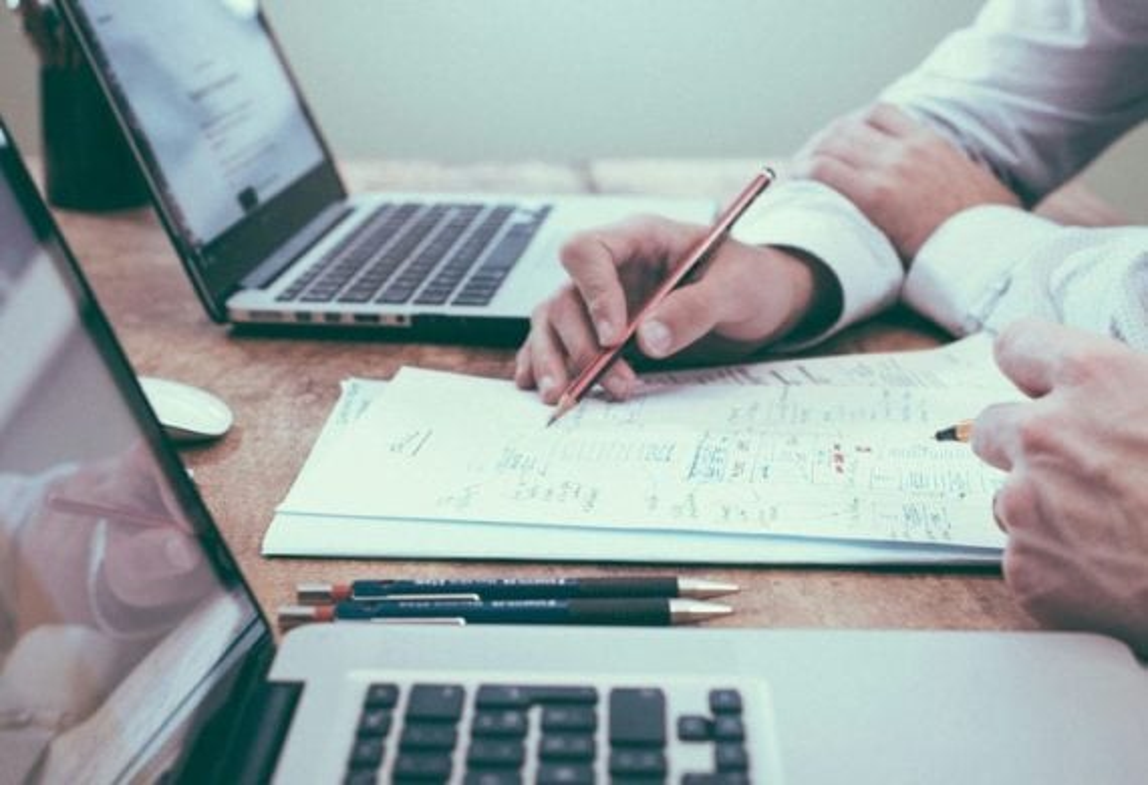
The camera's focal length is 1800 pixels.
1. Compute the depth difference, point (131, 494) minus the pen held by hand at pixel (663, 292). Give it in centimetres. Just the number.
-19.5
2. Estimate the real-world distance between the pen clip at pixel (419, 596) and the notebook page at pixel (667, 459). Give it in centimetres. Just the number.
11.7
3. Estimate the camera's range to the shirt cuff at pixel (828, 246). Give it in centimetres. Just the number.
77.3
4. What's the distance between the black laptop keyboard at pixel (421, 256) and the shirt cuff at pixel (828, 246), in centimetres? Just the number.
18.8
